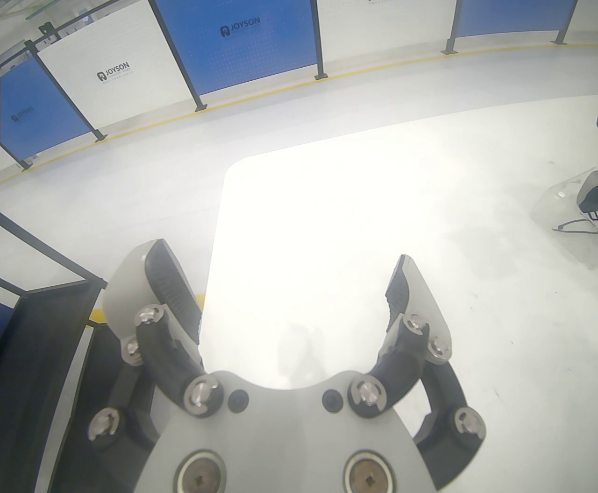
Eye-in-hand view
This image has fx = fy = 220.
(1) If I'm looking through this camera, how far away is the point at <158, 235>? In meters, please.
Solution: 1.48
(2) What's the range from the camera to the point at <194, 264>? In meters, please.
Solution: 1.27
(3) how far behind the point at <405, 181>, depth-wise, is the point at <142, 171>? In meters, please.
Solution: 1.72
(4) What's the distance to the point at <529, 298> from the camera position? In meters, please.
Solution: 0.21
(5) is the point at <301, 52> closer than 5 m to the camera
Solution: Yes
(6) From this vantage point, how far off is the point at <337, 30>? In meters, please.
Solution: 2.21
